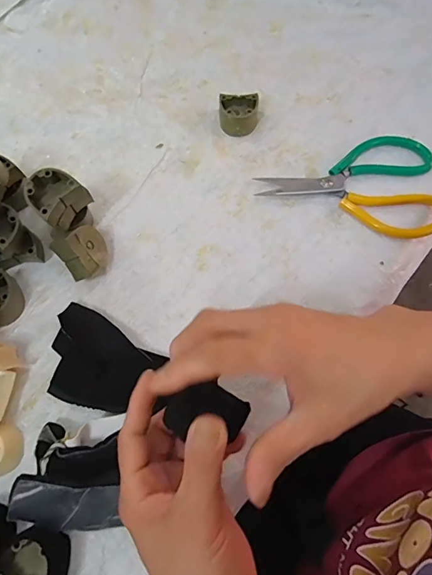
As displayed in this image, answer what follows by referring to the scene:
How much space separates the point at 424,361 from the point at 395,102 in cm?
36.5

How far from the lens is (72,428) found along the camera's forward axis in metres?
0.346

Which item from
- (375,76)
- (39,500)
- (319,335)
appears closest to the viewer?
(319,335)

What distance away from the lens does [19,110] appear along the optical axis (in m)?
0.450

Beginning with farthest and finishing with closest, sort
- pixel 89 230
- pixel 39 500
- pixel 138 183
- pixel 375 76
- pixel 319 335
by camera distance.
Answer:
pixel 375 76 > pixel 138 183 > pixel 89 230 > pixel 39 500 > pixel 319 335

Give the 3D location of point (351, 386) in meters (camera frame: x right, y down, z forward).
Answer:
(0.074, 0.054, 0.223)

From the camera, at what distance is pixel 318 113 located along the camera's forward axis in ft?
1.489

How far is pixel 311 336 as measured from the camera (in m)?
0.226

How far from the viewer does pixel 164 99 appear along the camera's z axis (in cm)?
46.5

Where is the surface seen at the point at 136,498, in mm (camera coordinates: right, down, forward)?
(-48, 125, 240)

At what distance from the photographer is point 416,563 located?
22.4cm

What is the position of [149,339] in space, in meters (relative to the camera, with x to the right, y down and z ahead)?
(-0.064, 0.049, 0.376)

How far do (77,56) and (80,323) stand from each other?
358 mm

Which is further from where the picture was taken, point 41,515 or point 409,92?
point 409,92

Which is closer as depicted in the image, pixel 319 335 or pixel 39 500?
pixel 319 335

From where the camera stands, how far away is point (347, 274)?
1.293 feet

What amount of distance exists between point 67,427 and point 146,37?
0.486 metres

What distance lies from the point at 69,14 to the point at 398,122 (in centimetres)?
44.0

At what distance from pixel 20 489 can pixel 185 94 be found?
1.448ft

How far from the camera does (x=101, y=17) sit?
0.496 m

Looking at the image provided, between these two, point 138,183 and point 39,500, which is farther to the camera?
point 138,183

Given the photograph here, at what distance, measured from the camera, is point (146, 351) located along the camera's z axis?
14.33 inches

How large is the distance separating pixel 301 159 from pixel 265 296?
17.0cm
